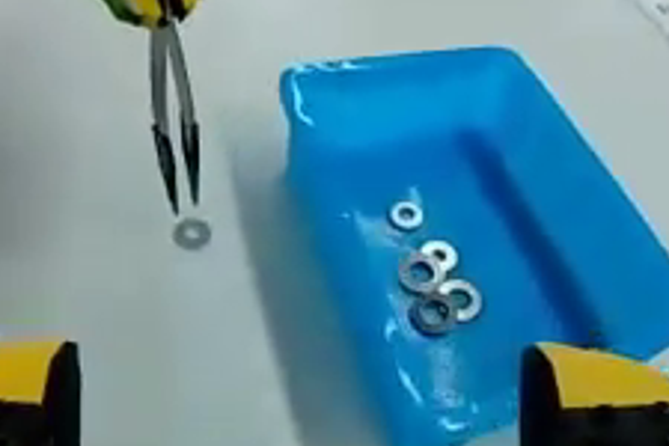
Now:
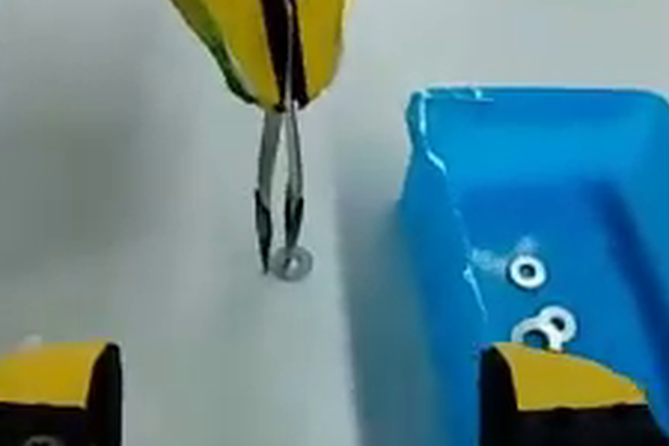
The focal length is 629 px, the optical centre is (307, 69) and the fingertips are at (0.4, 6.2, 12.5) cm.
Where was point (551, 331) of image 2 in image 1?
[434, 261]
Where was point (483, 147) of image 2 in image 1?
[355, 113]
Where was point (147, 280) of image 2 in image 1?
[72, 267]
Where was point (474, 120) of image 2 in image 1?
[344, 89]
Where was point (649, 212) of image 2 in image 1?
[513, 152]
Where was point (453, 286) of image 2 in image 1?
[342, 236]
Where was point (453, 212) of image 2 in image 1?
[334, 172]
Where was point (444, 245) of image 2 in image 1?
[330, 202]
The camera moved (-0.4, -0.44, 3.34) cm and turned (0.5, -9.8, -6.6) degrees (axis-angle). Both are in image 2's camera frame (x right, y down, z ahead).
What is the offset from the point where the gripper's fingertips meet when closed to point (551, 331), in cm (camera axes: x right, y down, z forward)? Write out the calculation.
In image 1: (434, 261)
Lens distortion: too large to triangulate
Depth by eye: about 20.6 cm
Right of the camera: about 9.0 cm
Down from the camera: about 9.7 cm
From the fingertips = (right, down, depth) - fingertips = (9.0, 9.7, 20.6) - (0.4, 6.2, 12.5) = (8.6, 3.5, 8.1) cm
Would closing now pinch that exact spot? no
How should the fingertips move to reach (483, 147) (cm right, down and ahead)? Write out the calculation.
In image 1: (355, 113)
Lens distortion: too large to triangulate
Depth by eye: about 25.1 cm
Right of the camera: about 7.2 cm
Down from the camera: about 3.2 cm
From the fingertips = (right, down, depth) - fingertips = (7.2, 3.2, 25.1) - (0.4, 6.2, 12.5) = (6.8, -3.0, 12.6) cm
Would closing now pinch that exact spot? no
